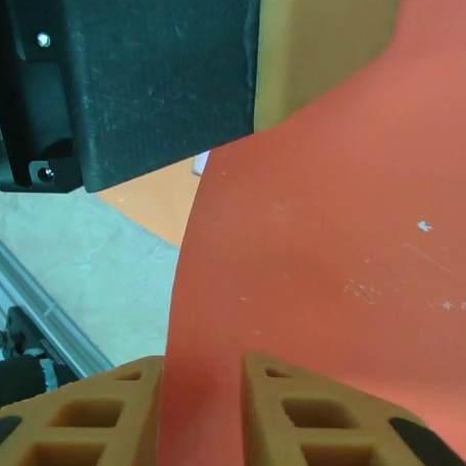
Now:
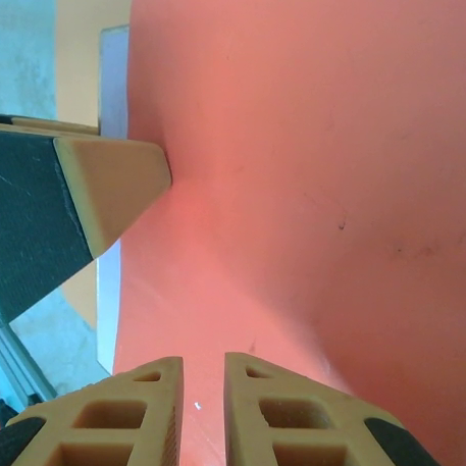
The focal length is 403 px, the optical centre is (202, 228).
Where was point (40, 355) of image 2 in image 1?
[37, 259]
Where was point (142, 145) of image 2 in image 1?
out of view
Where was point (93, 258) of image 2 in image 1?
moved
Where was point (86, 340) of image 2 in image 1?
[121, 231]
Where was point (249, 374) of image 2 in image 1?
on the gripper
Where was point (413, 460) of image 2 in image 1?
on the gripper
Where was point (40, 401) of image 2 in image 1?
[24, 314]
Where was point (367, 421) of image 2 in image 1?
on the gripper
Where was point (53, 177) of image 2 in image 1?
out of view
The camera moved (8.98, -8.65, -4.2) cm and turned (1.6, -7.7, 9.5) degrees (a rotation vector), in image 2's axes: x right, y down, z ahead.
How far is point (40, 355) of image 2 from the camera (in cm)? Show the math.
In image 1: (37, 259)
Lens distortion: small
With the camera's turn undone = (37, 259) rotated by (-1.6, 7.7, -9.5) degrees = (104, 290)
Disparity in y = 290 − 355 = -65 px
Pixels from centre = 290 − 228 = 62 px
Depth = (focal length × move down − pixels from centre × move ahead) / disparity = (403 × (-8.65) − 62 × (-4.2)) / (-65) = (-3485.95 − (-260.4)) / (-65) = -3225.55 / (-65) = 49.6 cm
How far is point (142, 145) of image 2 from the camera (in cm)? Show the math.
In image 1: out of view, so can't triangulate
Estimated depth ≈ 12.6 cm
